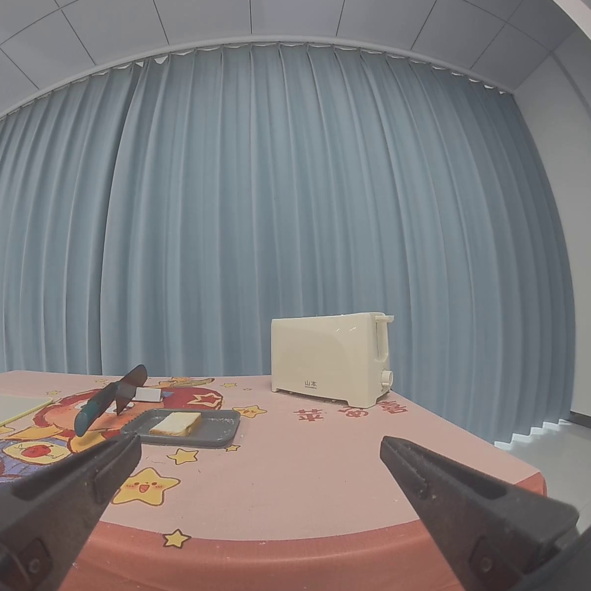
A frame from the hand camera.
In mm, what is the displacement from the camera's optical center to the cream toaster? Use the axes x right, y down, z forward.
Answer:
(110, 76, 452)
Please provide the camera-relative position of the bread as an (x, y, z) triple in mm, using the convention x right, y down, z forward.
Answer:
(-116, 154, 333)
